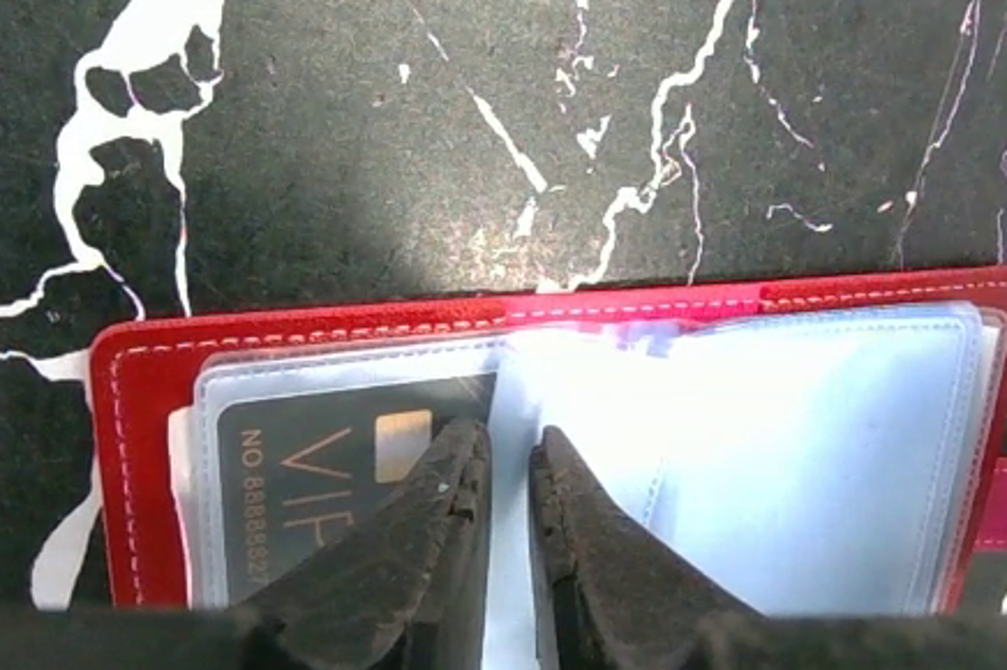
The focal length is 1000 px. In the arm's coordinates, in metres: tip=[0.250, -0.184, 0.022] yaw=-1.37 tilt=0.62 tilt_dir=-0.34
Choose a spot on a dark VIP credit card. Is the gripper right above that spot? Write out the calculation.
Dark VIP credit card: at (317, 449)
Where the gripper would land: (504, 444)
Offset right in the picture ≈ -0.026 m
Offset up in the picture ≈ 0.001 m
Picture right, in the arm's axes = (cos(yaw), sin(yaw)) = (cos(-1.37), sin(-1.37)) = (0.199, -0.980)
Picture up, in the arm's axes = (-sin(yaw), cos(yaw)) = (0.980, 0.199)
Move = offset right * picture right + offset up * picture up = -0.026 * (0.199, -0.980) + 0.001 * (0.980, 0.199) = (-0.004, 0.026) m
Target = tip + move = (0.250, -0.184) + (-0.004, 0.026) = (0.246, -0.158) m
Length of the move = sqrt((-0.004)^2 + 0.026^2) = 0.026 m
Lined up (within 0.02 m)? 0.026 >= 0.02, so no
